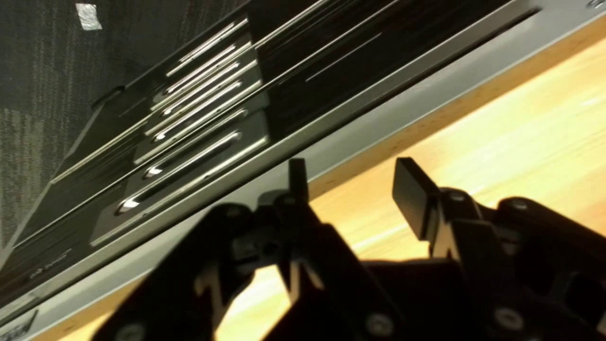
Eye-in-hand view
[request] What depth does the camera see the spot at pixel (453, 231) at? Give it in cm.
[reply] 9.8 centimetres
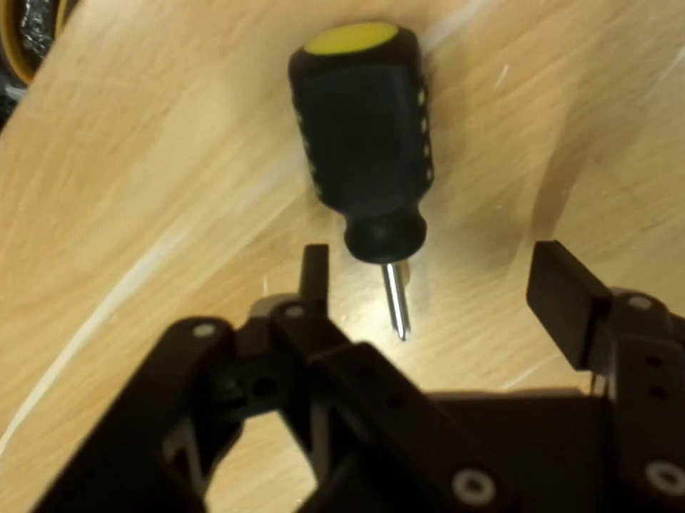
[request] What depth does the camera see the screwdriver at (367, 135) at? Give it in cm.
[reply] 15.6 centimetres
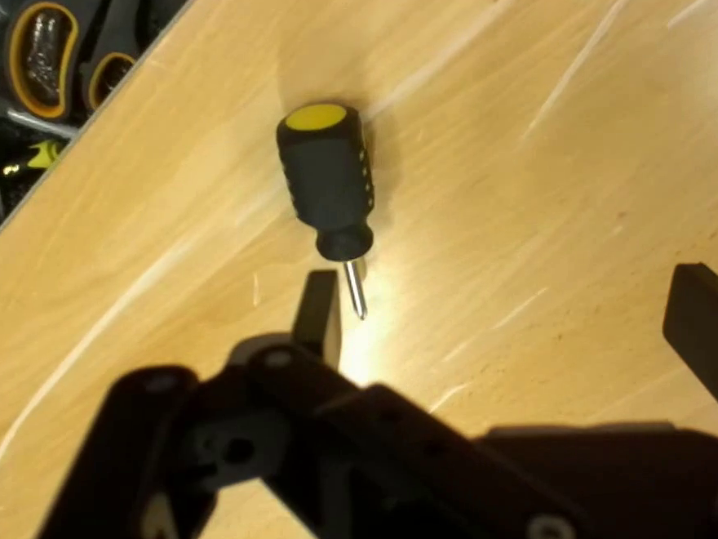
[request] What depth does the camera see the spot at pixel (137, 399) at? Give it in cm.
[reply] 10.2 centimetres
